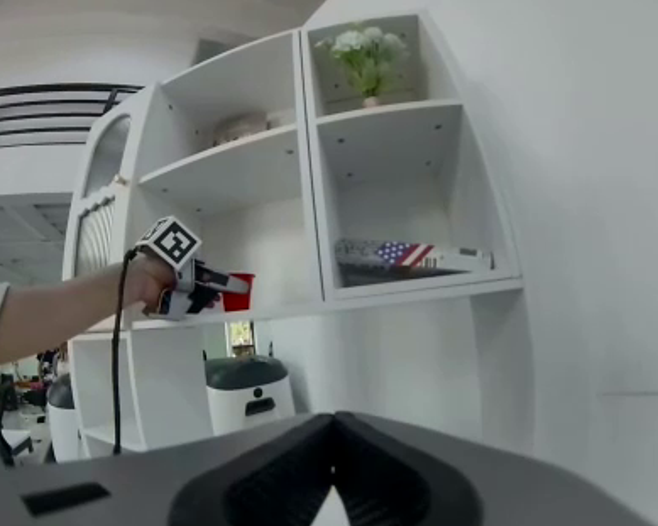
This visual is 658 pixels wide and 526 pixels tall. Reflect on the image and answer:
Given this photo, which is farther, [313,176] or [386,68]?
[386,68]

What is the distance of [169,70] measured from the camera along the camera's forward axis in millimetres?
2378

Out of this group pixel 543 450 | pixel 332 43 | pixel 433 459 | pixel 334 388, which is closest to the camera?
pixel 433 459

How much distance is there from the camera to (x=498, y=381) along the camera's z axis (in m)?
0.390

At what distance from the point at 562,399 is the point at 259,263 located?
66.4cm

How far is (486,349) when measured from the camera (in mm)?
448

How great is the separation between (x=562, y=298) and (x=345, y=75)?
0.602 meters

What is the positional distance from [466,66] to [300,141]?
0.339 meters

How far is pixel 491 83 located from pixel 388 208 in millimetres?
345

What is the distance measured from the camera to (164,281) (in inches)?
14.05

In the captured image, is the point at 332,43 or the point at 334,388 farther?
the point at 334,388

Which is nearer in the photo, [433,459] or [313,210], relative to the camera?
[433,459]

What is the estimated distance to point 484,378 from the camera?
456 millimetres

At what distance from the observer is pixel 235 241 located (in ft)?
2.223

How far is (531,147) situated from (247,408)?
1415 millimetres

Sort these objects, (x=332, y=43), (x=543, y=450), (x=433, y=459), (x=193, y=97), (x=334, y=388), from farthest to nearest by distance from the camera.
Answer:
(x=334, y=388) → (x=193, y=97) → (x=332, y=43) → (x=543, y=450) → (x=433, y=459)

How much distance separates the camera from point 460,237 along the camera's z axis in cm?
49.6

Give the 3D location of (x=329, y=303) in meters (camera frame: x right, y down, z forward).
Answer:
(0.000, 0.057, 0.354)

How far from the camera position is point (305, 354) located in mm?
1417

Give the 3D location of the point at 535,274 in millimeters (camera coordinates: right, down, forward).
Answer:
(273, 12, 281)

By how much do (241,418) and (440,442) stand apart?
134.3 centimetres

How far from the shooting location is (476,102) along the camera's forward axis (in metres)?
0.360

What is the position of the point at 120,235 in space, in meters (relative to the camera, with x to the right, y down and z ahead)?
(-0.438, -0.063, 0.456)
